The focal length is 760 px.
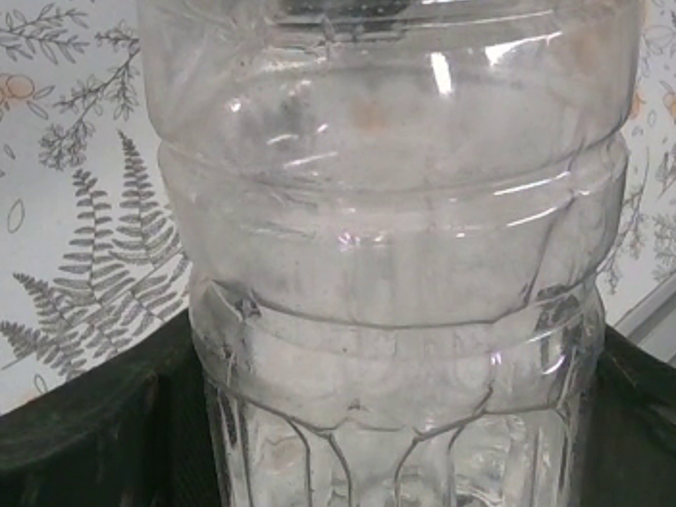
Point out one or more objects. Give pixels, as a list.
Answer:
- plain clear bottle [386, 132]

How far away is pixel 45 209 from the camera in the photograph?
0.297m

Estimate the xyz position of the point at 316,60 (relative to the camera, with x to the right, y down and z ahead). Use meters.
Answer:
(-0.002, -0.021, 0.082)

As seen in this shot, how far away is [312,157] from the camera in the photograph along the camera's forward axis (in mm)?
83

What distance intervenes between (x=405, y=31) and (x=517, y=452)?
0.183 ft

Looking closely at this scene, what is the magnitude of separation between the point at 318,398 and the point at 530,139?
1.55 inches

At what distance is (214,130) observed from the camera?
0.087m

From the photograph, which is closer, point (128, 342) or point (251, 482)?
point (251, 482)

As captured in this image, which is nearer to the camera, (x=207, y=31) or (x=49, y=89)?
(x=207, y=31)

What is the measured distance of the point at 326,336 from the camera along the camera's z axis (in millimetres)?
89

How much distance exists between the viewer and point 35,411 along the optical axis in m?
0.092

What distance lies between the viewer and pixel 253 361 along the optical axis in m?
0.095

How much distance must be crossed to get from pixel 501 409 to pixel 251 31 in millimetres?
55

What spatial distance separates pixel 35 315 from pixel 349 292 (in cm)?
24.0

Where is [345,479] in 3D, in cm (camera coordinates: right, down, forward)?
(0.1, 2.8, 9.6)

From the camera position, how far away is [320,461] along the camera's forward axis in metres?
0.096

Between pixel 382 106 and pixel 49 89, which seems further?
pixel 49 89

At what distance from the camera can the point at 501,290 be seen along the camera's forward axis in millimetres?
89
